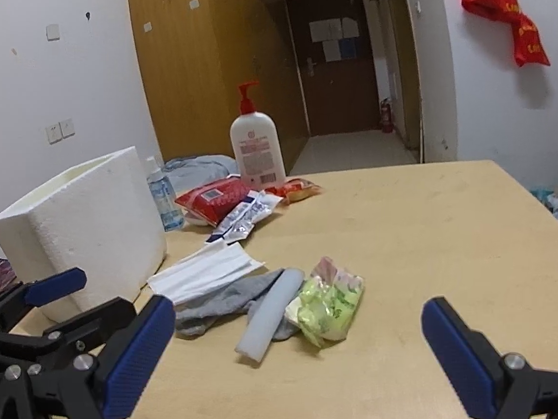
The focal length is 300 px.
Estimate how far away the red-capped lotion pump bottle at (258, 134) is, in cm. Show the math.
Real size ≈ 8.3 cm
Opposite edges: (231, 142), (276, 129)
Size in the image = √((276 - 231)² + (142 - 129)²) = 47 px
Depth = focal length · real size / size in the image = 300 · 8.3 / 47 = 53.0 cm
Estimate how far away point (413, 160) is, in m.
2.727
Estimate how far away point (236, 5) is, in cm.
176.1
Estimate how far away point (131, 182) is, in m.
0.323
